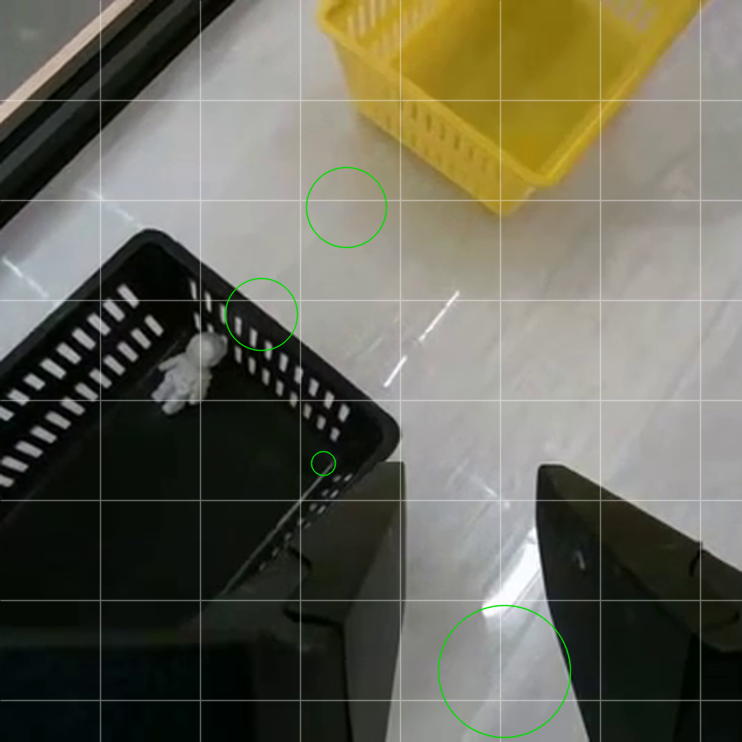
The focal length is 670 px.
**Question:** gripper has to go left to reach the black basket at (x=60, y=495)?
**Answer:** Yes

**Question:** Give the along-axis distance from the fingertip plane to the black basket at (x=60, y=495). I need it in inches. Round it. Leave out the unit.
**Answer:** 5

